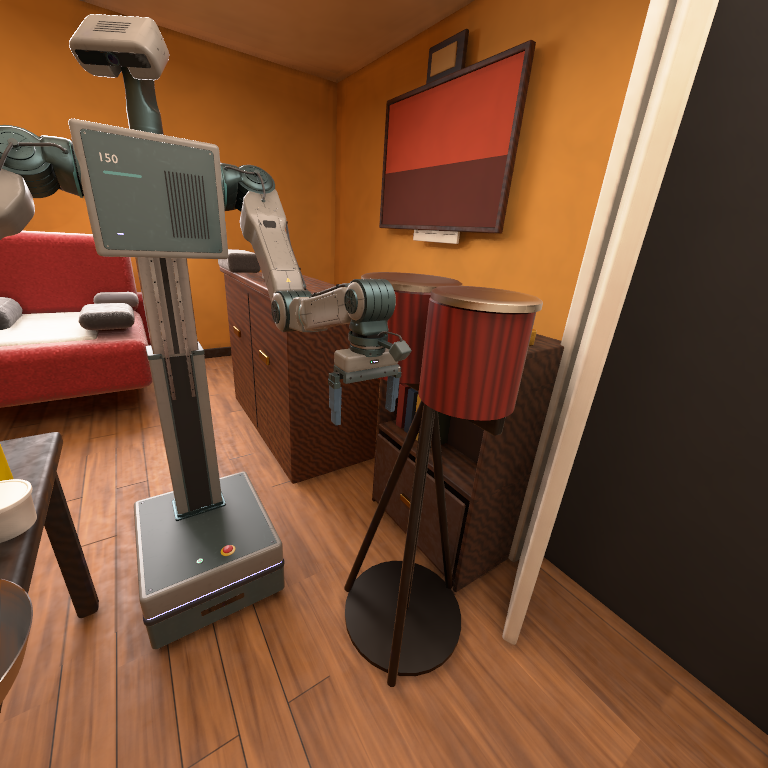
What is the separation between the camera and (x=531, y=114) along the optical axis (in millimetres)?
2060

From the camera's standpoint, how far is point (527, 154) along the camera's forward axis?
2.117m

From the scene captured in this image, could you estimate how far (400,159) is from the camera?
290.0 cm

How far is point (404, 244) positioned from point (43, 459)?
2.831 meters

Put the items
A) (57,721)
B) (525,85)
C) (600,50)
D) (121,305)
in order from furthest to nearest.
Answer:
(121,305) > (525,85) > (600,50) > (57,721)

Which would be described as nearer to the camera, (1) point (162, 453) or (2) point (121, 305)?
(1) point (162, 453)

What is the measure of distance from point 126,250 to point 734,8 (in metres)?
1.635

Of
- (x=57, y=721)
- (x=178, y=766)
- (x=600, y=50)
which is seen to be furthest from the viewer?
(x=600, y=50)

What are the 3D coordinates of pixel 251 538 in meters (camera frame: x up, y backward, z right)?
(-0.567, -1.331, -0.486)

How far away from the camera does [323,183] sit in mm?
3895

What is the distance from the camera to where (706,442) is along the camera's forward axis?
110.9 cm

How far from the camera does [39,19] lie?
8.133ft

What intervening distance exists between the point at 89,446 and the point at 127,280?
1500 mm

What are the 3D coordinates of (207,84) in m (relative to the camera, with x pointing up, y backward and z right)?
(2.547, -3.084, -1.501)

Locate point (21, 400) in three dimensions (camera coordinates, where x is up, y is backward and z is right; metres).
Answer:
(-0.098, -2.150, -2.148)

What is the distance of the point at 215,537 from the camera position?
4.343 ft

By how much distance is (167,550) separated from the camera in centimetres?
125.8

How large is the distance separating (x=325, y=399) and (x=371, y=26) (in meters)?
2.740

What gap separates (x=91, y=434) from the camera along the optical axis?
235.1cm

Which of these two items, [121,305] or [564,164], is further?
[121,305]

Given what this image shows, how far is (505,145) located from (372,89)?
1.795 metres

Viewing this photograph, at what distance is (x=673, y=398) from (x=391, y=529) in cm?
126.4

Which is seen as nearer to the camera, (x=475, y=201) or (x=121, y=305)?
(x=475, y=201)
